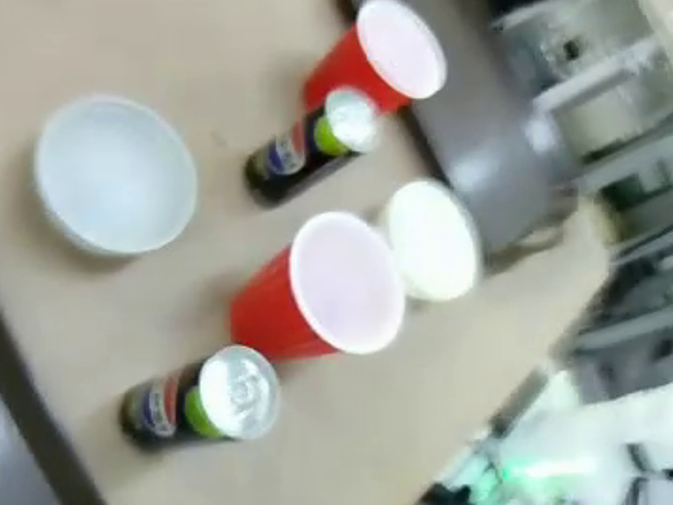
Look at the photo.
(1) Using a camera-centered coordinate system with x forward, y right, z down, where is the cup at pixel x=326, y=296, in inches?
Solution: (17.6, -0.2, 0.3)
